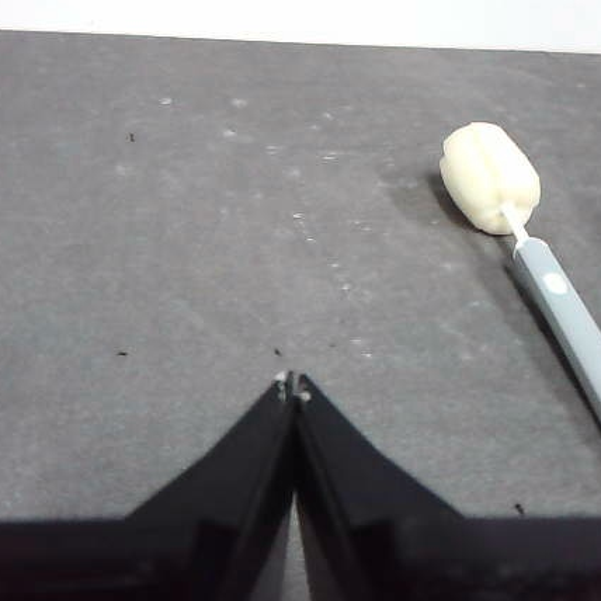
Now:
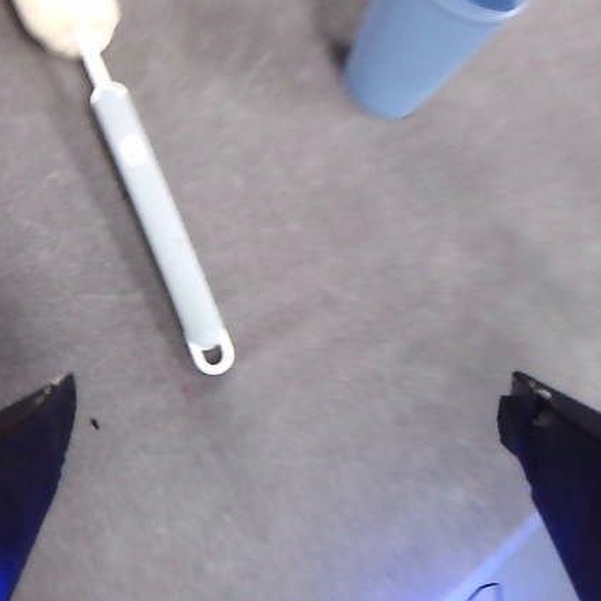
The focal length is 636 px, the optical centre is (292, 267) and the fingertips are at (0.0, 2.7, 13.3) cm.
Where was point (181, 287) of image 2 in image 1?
out of view
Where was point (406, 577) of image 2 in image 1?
out of view
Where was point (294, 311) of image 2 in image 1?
out of view
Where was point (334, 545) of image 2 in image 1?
out of view
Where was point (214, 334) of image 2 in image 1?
out of view
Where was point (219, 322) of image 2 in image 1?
out of view
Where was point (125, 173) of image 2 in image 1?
[546, 299]
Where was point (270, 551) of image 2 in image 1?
out of view
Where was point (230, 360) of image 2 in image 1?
out of view
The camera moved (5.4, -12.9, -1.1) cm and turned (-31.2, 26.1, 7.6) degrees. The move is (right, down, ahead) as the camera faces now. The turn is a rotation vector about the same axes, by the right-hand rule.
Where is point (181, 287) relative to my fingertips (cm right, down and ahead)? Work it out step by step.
Match in image 1: out of view, so can't triangulate
Depth by eye ~ 31.5 cm
Right of the camera = (x - centre x) * depth / focal length = (181 - 292) * 31.5 / 636 = -5.5 cm
Down from the camera = (y - centre y) * depth / focal length = (287 - 267) * 31.5 / 636 = 1.0 cm
Offset = (right, down, depth) - fingertips = (-5.5, 1.0, 31.5) - (0.0, 2.7, 13.3) = (-5.5, -1.7, 18.2) cm
Between the fingers? no
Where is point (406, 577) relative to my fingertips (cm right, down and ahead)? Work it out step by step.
Match in image 1: out of view, so can't triangulate
Depth by eye ~ 30.3 cm
Right of the camera = (x - centre x) * depth / focal length = (406 - 292) * 30.3 / 636 = 5.4 cm
Down from the camera = (y - centre y) * depth / focal length = (577 - 267) * 30.3 / 636 = 14.8 cm
Offset = (right, down, depth) - fingertips = (5.4, 14.8, 30.3) - (0.0, 2.7, 13.3) = (5.4, 12.1, 17.0) cm
Between the fingers? no
